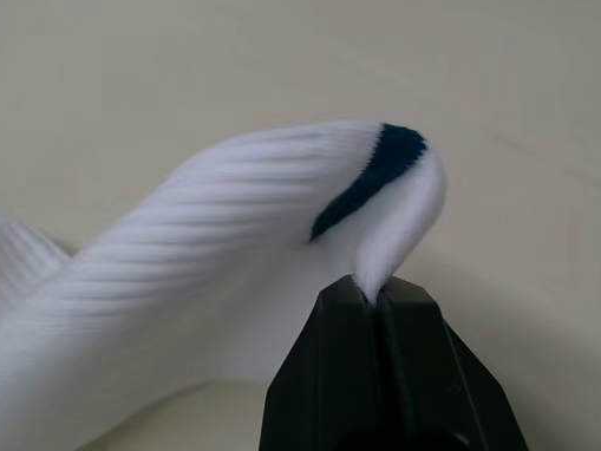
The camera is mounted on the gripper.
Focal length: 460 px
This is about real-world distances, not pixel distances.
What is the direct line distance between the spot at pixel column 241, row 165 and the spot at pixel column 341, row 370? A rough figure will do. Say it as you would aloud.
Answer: four centimetres
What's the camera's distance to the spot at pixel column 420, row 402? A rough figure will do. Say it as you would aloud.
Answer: six centimetres
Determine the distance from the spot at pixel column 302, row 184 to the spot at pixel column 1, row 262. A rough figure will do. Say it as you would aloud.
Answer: eleven centimetres
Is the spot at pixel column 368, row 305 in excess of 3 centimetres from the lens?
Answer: yes
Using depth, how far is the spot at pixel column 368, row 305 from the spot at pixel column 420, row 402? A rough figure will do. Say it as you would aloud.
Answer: two centimetres
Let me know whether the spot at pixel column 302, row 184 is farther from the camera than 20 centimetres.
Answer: no
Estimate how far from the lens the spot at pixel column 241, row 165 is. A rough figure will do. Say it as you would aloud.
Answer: eight centimetres
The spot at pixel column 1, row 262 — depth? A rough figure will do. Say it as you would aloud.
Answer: fifteen centimetres
